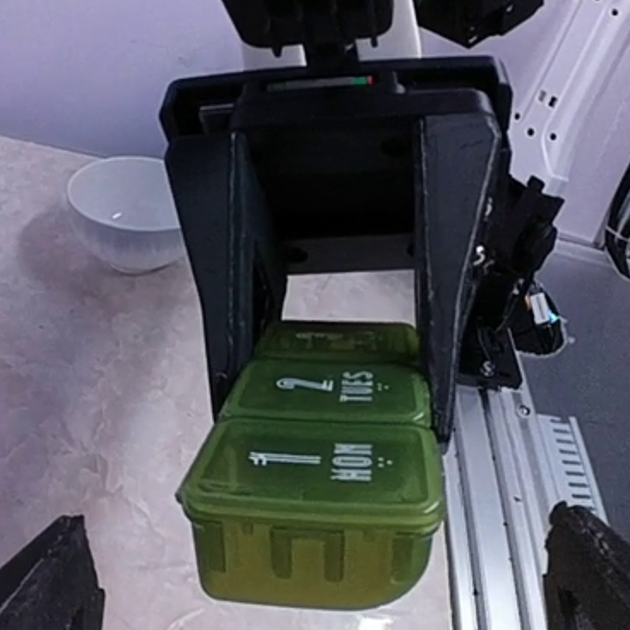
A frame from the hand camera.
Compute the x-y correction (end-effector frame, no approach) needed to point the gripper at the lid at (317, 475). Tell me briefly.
Just 0.1 centimeters to the left and 1.5 centimeters up.
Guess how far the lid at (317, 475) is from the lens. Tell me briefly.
It's about 9.1 centimeters away.
